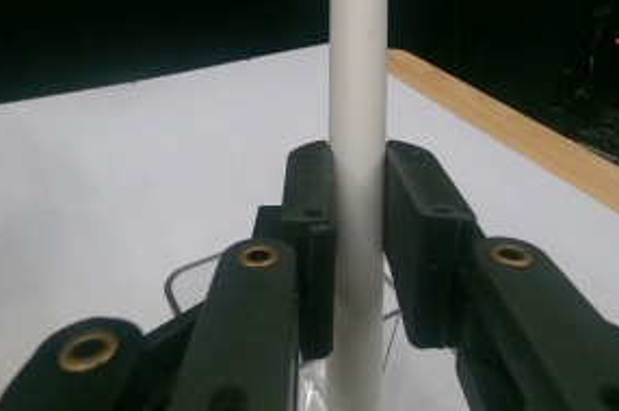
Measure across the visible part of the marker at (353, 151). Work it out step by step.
Actual size ≈ 1.1 cm
Edge pixels: (332, 151), (384, 151)
Size in pixels = 384 − 332 = 52 px
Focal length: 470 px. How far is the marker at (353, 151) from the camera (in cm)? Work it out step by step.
Distance from the camera = focal length × actual size ÷ size in pixels = 470 × 1.1 ÷ 52 = 9.9 cm
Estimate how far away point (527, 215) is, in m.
0.338
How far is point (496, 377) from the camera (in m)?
0.064
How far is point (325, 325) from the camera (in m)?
0.076
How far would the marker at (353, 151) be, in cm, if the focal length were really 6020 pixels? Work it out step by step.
Distance from the camera = focal length × actual size ÷ size in pixels = 6020 × 1.1 ÷ 52 = 127.3 cm
